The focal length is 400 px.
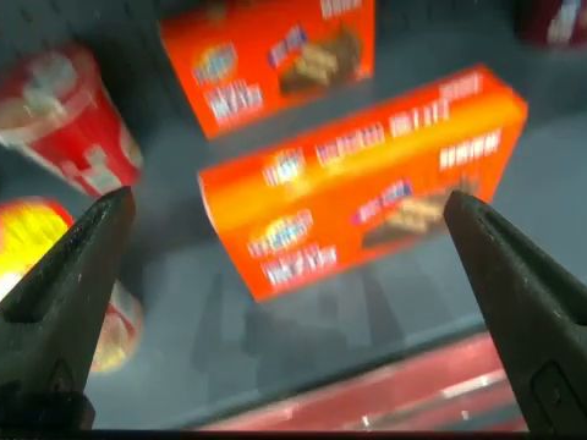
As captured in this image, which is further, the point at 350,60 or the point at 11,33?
the point at 350,60

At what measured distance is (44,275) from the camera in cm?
8.0

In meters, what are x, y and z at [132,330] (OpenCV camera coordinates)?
(-0.114, 0.079, 0.276)

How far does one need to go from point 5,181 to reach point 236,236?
0.331 metres

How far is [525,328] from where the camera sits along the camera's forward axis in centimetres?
9.1

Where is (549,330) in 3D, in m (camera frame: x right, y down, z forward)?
(0.051, 0.022, 0.084)

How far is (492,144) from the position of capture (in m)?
0.233

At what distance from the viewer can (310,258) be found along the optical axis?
0.866 ft

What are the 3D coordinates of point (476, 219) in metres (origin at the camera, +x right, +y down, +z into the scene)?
(0.049, 0.000, 0.114)

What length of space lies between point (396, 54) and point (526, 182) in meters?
0.181

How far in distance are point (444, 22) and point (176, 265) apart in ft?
1.176

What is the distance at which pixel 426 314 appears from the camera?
0.271m

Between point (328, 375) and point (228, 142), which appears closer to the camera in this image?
point (328, 375)

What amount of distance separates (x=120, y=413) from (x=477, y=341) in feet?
0.777

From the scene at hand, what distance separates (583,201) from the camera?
0.301 meters

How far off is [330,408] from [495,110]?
0.651ft

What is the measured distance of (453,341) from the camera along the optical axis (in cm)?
26.0

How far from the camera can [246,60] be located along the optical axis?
0.341 m

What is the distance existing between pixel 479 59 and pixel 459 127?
0.715 ft

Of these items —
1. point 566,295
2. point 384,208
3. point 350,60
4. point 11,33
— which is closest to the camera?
point 566,295

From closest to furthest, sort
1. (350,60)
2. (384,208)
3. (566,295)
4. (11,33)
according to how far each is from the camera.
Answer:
1. (566,295)
2. (384,208)
3. (11,33)
4. (350,60)

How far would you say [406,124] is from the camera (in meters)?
0.222
